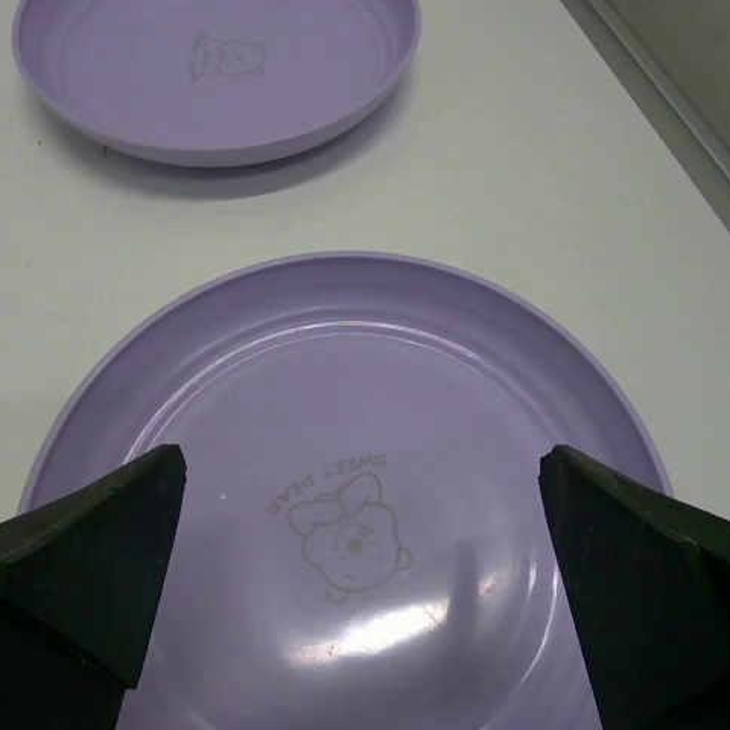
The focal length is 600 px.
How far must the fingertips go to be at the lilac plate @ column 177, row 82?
About 248 millimetres
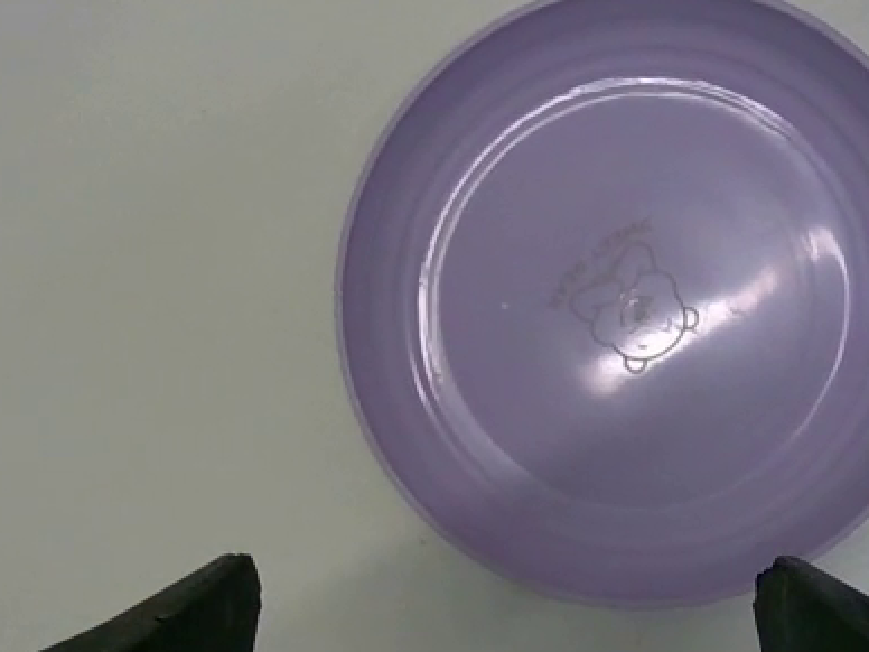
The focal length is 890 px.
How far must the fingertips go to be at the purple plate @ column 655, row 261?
About 178 millimetres
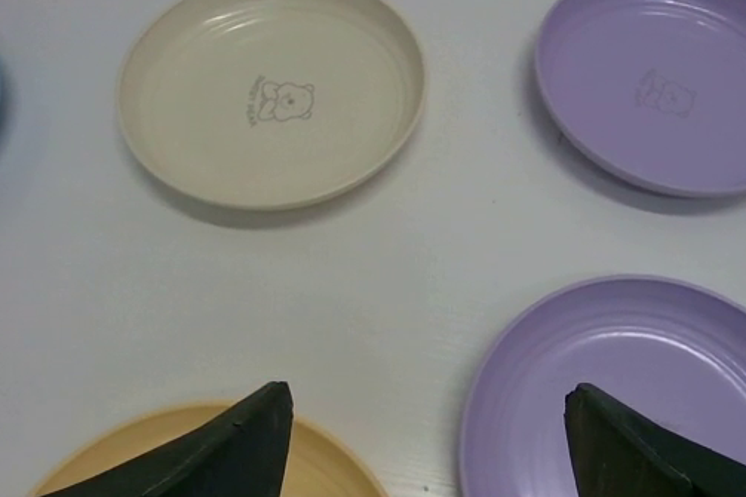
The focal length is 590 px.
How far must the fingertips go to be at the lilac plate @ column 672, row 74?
About 369 millimetres
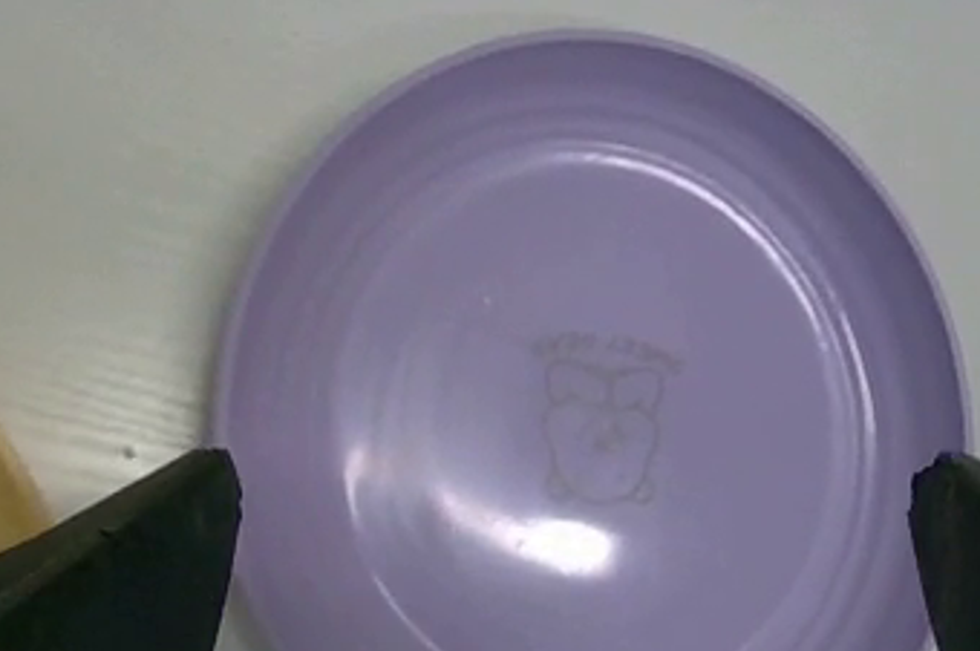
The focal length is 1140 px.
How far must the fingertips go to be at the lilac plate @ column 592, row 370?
About 145 millimetres
